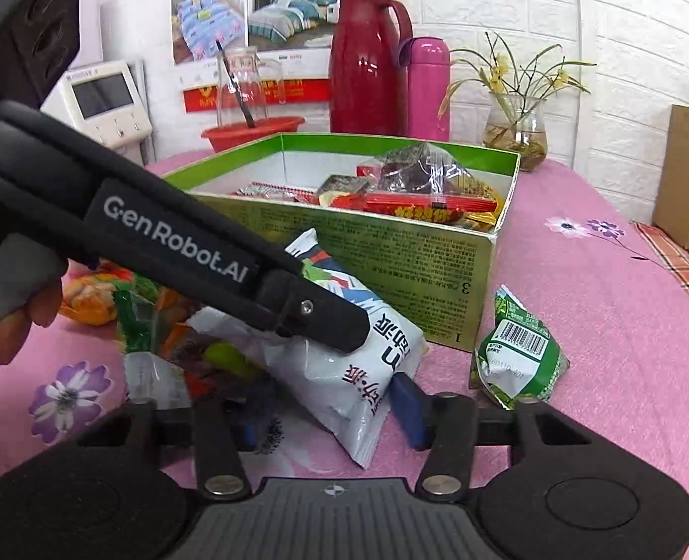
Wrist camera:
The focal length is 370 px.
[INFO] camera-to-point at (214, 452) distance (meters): 0.06
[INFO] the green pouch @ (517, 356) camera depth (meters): 0.14
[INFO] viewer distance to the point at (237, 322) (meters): 0.14
